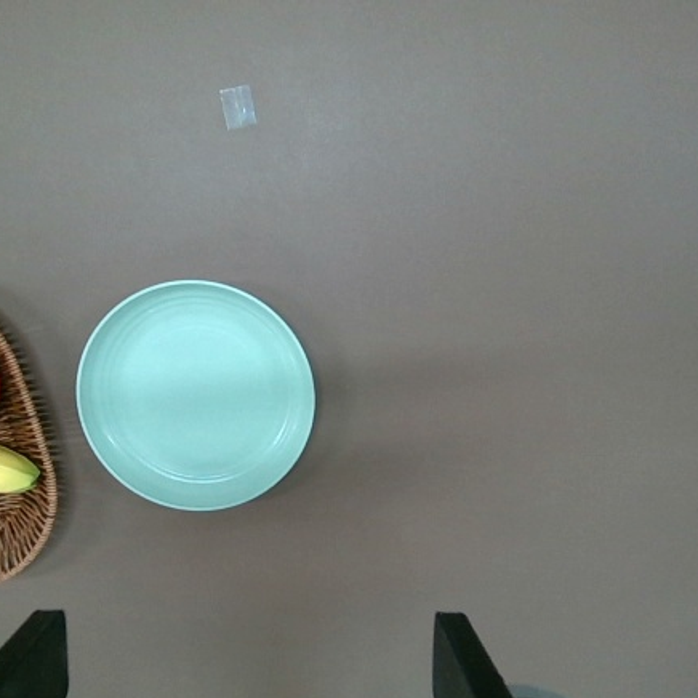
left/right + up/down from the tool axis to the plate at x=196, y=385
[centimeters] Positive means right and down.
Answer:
(-7.2, -3.5)
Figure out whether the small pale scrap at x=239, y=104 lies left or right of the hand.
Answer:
left
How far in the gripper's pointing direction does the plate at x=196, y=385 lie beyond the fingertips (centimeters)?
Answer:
37.4
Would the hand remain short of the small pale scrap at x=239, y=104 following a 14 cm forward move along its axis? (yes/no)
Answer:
yes
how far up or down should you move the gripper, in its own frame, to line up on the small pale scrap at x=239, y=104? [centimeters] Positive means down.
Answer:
-25.8
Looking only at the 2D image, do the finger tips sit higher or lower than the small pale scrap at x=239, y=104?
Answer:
lower
